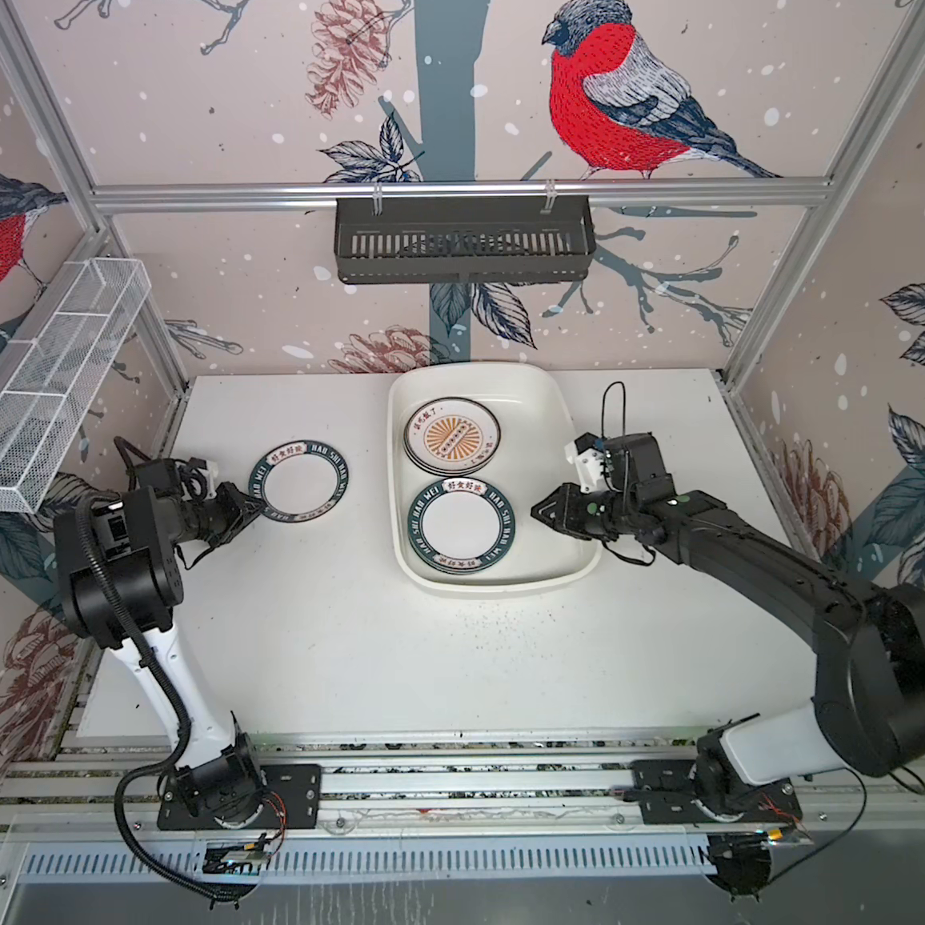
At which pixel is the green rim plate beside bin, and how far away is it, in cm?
(463, 525), 98.3 cm
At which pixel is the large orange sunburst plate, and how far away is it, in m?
(447, 435), 1.106 m
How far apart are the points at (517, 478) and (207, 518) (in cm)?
53.7
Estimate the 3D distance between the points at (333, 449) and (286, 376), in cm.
24.2
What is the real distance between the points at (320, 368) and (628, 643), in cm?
79.5
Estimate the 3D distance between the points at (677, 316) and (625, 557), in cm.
62.0
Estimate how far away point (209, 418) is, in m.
1.183
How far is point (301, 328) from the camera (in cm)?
118.8
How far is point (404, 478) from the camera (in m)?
1.060
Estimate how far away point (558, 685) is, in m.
0.857
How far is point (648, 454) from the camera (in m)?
0.703
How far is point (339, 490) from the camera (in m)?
1.044
